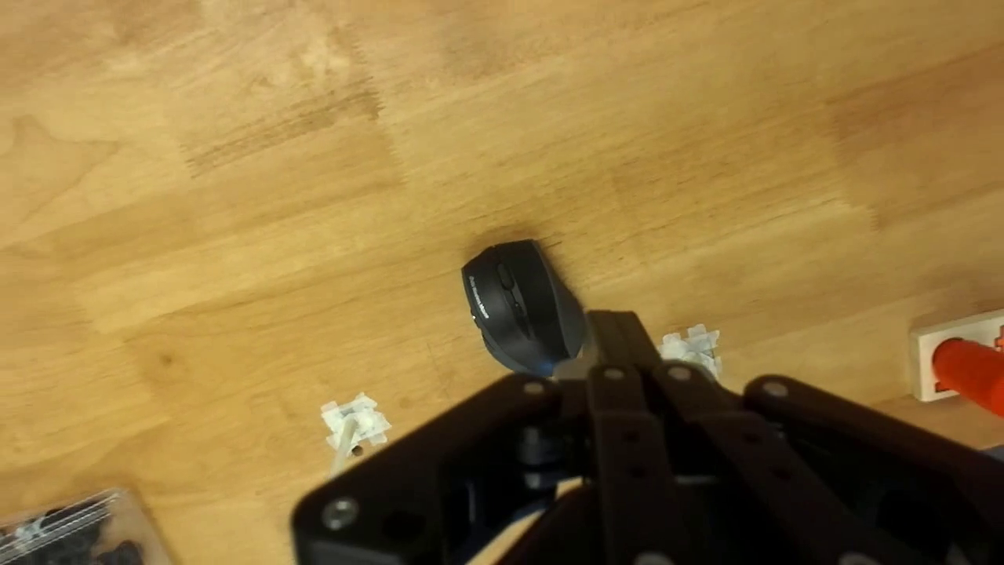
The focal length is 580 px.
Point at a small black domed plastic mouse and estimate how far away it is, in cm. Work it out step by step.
Position in the image: (526, 310)
Endpoints: (482, 337), (561, 282)
Apparent size = √((561 − 482)² + (337 − 282)²) = 96 px
Real size ≈ 6.4 cm
Distance = focal length × real size / apparent size = 580 × 6.4 / 96 = 38.7 cm
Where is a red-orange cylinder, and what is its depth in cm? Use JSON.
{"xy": [971, 372], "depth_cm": 37.4}
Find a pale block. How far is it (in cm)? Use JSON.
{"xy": [923, 369], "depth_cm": 41.5}
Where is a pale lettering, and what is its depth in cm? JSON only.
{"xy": [478, 298], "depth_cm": 37.7}
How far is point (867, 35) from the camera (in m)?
0.36
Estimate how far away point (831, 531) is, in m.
0.07
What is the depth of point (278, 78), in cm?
36.6
